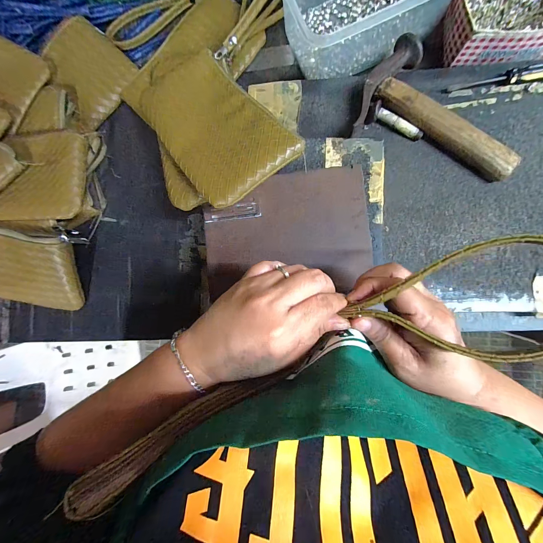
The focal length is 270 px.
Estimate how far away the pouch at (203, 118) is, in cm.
29.9
